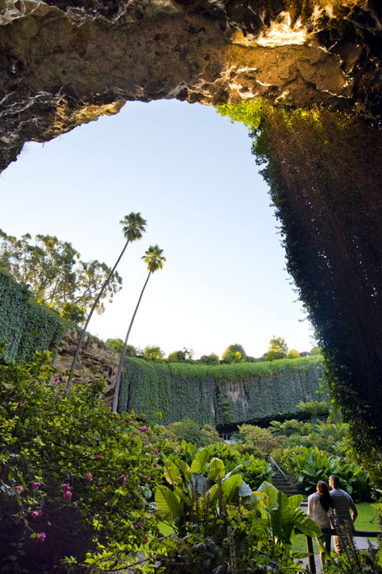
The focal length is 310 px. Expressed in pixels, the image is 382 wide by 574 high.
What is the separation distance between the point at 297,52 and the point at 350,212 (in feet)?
9.78

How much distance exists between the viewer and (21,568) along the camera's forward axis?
3.56 metres

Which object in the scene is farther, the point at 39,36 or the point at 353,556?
the point at 39,36

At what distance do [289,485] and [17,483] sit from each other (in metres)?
11.0

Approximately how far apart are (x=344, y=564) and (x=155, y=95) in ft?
23.6

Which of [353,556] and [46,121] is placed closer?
[353,556]

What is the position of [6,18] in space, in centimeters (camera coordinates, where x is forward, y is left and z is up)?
(425, 259, 377)

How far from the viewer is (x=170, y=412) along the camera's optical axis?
80.4 feet

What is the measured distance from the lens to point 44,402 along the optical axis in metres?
3.71

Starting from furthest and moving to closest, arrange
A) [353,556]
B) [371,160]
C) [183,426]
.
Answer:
[183,426]
[371,160]
[353,556]

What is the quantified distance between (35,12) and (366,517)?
40.8ft

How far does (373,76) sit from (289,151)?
161 centimetres

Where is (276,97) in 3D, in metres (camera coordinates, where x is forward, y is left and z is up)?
(6.08, -1.65, 3.69)

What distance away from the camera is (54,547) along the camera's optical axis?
12.2 feet

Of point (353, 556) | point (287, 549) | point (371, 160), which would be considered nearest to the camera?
point (353, 556)

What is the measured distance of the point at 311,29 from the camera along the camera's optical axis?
15.8 ft

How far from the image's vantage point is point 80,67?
509 cm

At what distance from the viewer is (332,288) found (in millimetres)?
5004

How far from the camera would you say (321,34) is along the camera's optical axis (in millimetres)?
4898

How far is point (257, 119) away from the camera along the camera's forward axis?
7.10 m

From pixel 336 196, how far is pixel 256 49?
9.56ft

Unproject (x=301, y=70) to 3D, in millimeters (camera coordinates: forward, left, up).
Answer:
(5582, -1954, 3849)
